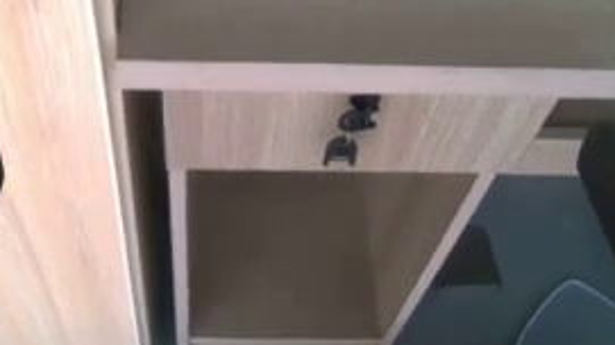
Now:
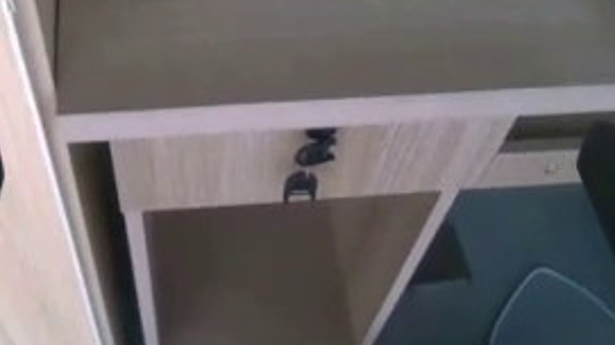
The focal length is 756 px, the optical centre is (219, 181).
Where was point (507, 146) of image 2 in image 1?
[544, 131]
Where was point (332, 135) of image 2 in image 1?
[375, 103]
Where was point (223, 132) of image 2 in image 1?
[272, 90]
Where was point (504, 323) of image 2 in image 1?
[531, 330]
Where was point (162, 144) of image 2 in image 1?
[212, 98]
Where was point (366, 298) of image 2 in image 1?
[394, 287]
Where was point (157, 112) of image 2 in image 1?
[211, 64]
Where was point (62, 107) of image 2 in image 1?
[121, 53]
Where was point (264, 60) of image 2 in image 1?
[316, 25]
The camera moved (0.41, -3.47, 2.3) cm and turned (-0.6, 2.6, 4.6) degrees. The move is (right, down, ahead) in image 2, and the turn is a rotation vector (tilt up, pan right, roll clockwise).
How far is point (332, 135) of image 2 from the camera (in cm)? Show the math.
Same point in image 1: (375, 103)
Lens distortion: small
Without the rotation = (375, 103) rotated by (0.6, -2.6, -4.6) degrees = (333, 85)
Disparity in y = 85 − 135 = -50 px
Pixels from centre = 85 − 181 = -96 px
Depth = (focal length × move down − pixels from centre × move ahead) ÷ disparity = (756 × (-3.47) − (-96) × 2.3) ÷ (-50) = (-2623.32 − (-220.8)) ÷ (-50) = -2402.52 ÷ (-50) = 48.1 cm
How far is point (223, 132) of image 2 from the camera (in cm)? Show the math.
Same point in image 1: (272, 90)
Lens distortion: small
Without the rotation = (272, 90) rotated by (0.6, -2.6, -4.6) degrees = (230, 80)
Disparity in y = 80 − 132 = -52 px
Pixels from centre = 80 − 181 = -101 px
Depth = (focal length × move down − pixels from centre × move ahead) ÷ disparity = (756 × (-3.47) − (-101) × 2.3) ÷ (-52) = (-2623.32 − (-232.3)) ÷ (-52) = -2391.02 ÷ (-52) = 46.0 cm
